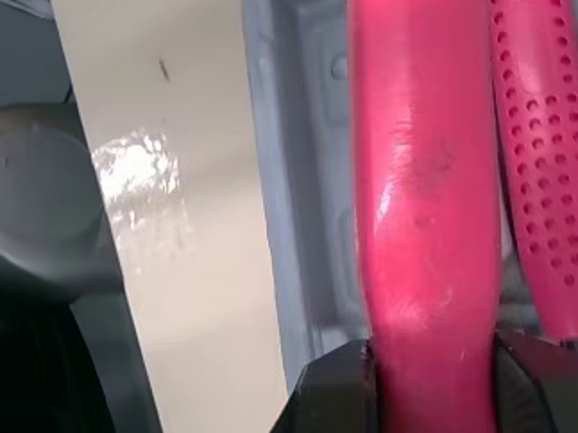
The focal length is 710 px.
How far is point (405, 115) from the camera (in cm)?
9.1
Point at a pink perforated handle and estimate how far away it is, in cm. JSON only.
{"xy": [417, 8], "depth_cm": 9.3}
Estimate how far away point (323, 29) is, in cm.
19.2
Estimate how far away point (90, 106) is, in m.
0.23
